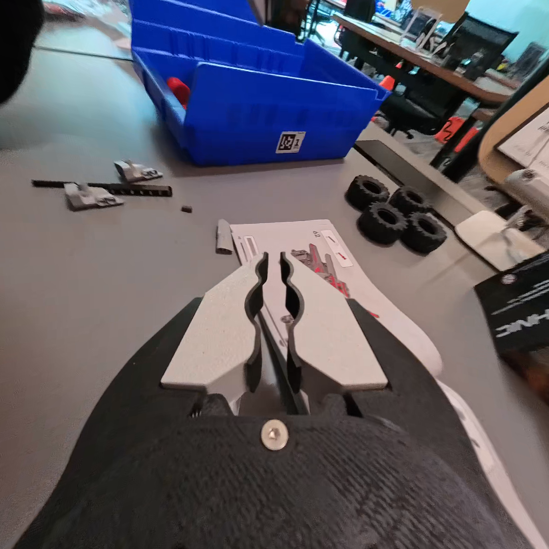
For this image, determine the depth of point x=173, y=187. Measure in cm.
approximately 25.0 cm

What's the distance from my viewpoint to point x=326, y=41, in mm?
approximately 3736 mm

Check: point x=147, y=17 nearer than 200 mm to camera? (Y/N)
N

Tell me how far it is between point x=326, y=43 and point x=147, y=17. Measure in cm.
approximately 491.0 cm

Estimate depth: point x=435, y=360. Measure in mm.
approximately 186 mm

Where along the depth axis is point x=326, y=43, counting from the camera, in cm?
approximately 371.0 cm

